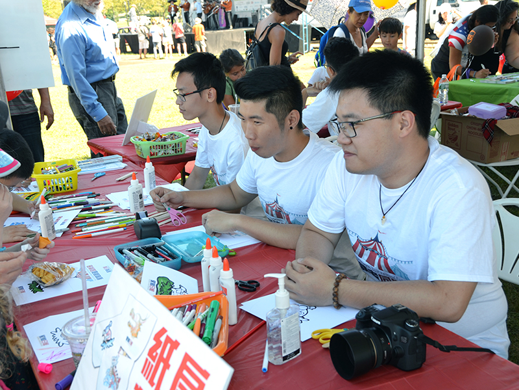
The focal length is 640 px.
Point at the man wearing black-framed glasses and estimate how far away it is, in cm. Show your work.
Pixel: (401, 211)
Edges: (352, 60), (477, 344)
Apparent size = √((477 - 352)² + (344 - 60)²) = 310 px
Actual size ≈ 74.2 cm
Distance from the camera = focal length × actual size / apparent size = 640 × 74.2 / 310 = 153.2 cm
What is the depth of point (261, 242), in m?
1.827
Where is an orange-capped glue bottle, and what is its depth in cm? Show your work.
Pixel: (229, 290)
Edges: (224, 259), (235, 324)
Apparent size = √((235 - 224)² + (324 - 259)²) = 66 px
Actual size ≈ 14.4 cm
Distance from the camera = focal length × actual size / apparent size = 640 × 14.4 / 66 = 139.6 cm
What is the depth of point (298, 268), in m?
1.506
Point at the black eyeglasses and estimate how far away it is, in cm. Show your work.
Pixel: (351, 125)
Edges: (333, 129), (401, 111)
Apparent size = √((401 - 333)² + (129 - 111)²) = 70 px
Actual size ≈ 17.3 cm
Distance from the camera = focal length × actual size / apparent size = 640 × 17.3 / 70 = 158.2 cm
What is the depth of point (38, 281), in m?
1.620
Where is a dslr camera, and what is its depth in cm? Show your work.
Pixel: (379, 342)
Edges: (331, 355), (421, 329)
Apparent size = √((421 - 331)² + (355 - 329)²) = 94 px
Actual size ≈ 18.3 cm
Distance from the camera = focal length × actual size / apparent size = 640 × 18.3 / 94 = 124.6 cm
